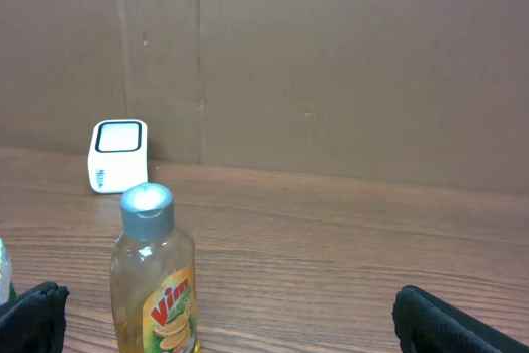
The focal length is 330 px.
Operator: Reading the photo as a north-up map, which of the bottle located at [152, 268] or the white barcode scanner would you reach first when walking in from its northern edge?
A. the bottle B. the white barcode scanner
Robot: B.
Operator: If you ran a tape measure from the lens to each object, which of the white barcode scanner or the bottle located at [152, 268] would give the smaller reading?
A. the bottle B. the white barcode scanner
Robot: A.
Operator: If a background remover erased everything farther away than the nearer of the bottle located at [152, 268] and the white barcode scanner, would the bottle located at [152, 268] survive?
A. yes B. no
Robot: A.
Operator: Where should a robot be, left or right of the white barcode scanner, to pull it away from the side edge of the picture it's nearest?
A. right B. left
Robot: A.
